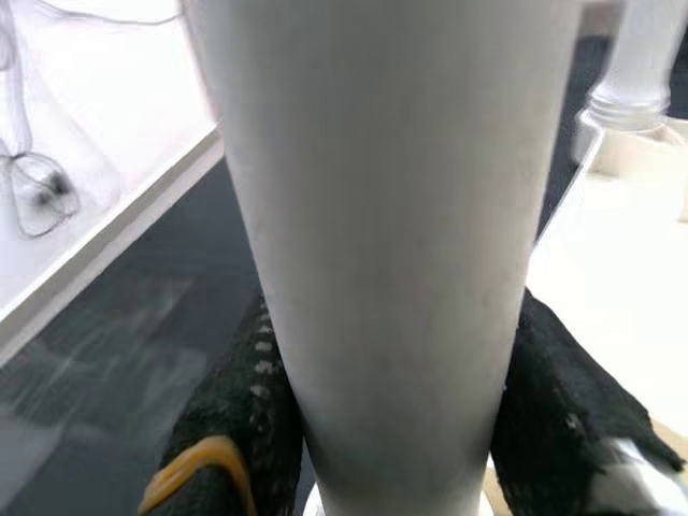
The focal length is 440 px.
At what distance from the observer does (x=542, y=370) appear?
0.061m

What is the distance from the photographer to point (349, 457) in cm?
6.5

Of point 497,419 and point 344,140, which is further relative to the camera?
point 497,419

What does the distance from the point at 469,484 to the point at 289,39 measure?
0.242 ft

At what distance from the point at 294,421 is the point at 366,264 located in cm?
3.2

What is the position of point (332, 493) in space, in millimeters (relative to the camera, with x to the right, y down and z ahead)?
(-3, 43, 77)

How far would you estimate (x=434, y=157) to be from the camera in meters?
0.046

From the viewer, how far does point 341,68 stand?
4.1 centimetres

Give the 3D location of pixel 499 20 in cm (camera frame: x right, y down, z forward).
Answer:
(1.5, -2.2, 4.1)

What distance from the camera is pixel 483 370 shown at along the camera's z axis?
0.057m

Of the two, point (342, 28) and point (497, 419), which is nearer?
point (342, 28)

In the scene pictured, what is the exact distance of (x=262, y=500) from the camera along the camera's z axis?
0.059 m

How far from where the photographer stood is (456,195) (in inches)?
1.90

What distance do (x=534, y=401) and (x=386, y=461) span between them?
2.3 centimetres

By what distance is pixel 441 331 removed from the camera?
5.2cm

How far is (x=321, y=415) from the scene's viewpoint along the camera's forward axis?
0.205 feet

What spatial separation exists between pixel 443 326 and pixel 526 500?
0.108 feet

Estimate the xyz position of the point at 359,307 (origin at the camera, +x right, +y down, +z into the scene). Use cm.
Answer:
(0.1, 0.7, 5.1)

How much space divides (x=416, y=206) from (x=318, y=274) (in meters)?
0.014
